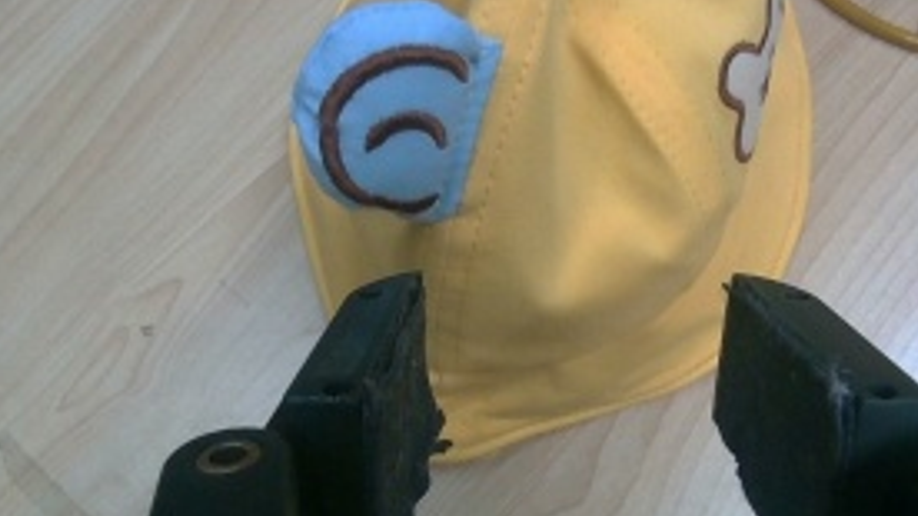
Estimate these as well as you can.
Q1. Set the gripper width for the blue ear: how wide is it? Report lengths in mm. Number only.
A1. 37

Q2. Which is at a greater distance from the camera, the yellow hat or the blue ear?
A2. yellow hat

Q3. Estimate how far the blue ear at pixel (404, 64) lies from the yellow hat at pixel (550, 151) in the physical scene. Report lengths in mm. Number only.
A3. 44

